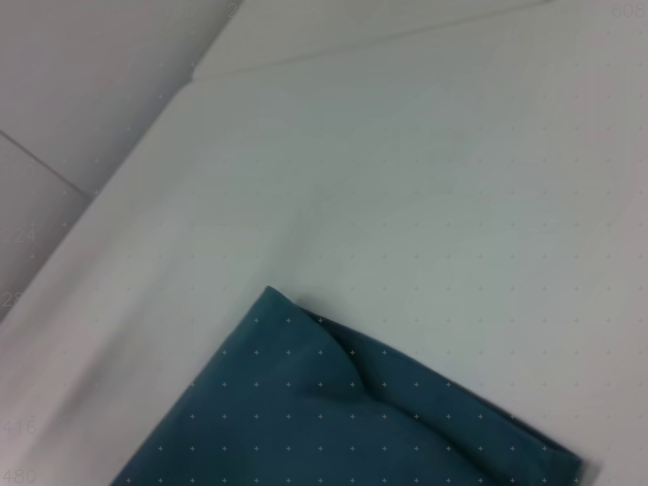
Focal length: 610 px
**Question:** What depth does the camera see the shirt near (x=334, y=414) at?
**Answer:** 12.3 inches

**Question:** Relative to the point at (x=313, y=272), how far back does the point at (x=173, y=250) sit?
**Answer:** 6.5 inches

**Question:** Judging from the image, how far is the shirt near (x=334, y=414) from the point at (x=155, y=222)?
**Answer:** 16.2 inches

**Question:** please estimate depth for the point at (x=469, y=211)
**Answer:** 14.2 inches

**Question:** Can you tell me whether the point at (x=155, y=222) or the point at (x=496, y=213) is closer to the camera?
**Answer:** The point at (x=496, y=213)

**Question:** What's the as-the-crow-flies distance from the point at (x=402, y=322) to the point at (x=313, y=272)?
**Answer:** 3.9 inches

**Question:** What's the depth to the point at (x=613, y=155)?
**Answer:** 12.5 inches

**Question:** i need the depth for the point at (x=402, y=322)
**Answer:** 13.4 inches

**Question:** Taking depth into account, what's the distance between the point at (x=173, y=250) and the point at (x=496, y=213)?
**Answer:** 13.5 inches

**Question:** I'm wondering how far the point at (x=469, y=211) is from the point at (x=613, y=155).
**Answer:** 3.2 inches

